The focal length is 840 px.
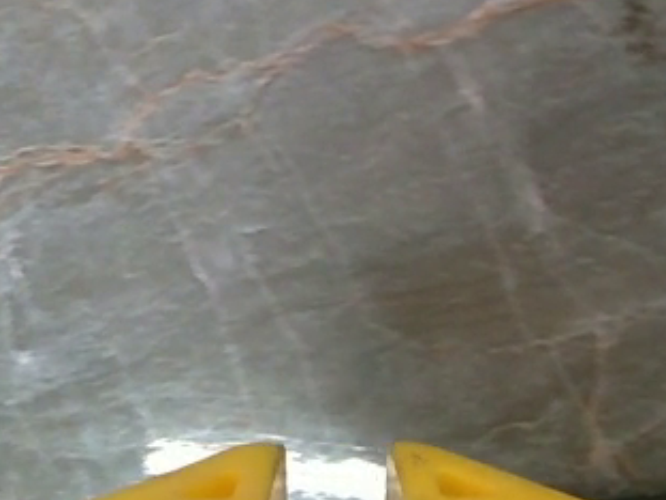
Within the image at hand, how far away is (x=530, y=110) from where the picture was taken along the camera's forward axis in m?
0.095

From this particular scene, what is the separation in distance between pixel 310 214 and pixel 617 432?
0.148 feet

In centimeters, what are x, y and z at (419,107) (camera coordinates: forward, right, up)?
(10.0, 1.0, 1.7)

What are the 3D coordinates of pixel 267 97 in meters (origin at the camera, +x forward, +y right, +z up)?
(0.106, -0.008, 0.020)

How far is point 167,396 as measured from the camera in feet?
0.395

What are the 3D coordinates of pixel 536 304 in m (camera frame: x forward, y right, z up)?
(0.100, 0.024, -0.006)

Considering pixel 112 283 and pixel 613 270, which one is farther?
pixel 112 283

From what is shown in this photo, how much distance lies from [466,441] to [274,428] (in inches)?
1.03

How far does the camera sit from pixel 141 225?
0.381 feet

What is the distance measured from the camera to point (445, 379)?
10.6cm

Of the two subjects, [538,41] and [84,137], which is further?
[84,137]

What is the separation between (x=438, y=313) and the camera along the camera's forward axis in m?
0.104

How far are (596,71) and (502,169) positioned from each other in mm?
15

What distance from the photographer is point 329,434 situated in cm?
11.3

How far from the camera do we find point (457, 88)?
97mm

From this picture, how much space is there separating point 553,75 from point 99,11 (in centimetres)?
6.1

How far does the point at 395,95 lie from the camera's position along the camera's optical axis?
0.100m

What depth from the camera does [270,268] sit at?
0.111 metres

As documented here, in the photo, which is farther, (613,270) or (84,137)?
(84,137)

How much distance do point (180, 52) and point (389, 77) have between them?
29 mm
